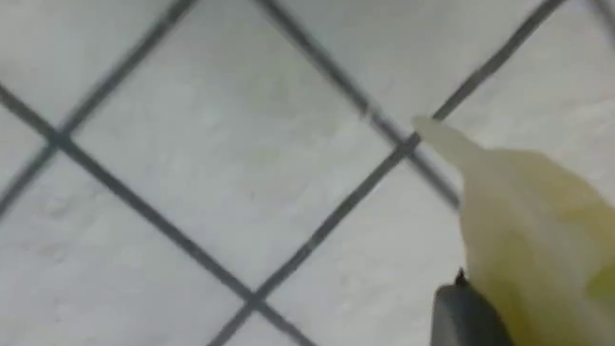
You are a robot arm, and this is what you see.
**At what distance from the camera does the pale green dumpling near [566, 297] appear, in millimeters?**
94 millimeters

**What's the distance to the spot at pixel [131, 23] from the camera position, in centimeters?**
13.7 centimeters

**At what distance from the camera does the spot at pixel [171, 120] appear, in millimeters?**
146 millimeters

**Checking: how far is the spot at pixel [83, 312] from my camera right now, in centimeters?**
15.8 centimeters

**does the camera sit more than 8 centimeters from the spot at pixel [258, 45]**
Yes

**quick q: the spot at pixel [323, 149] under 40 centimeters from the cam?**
Yes

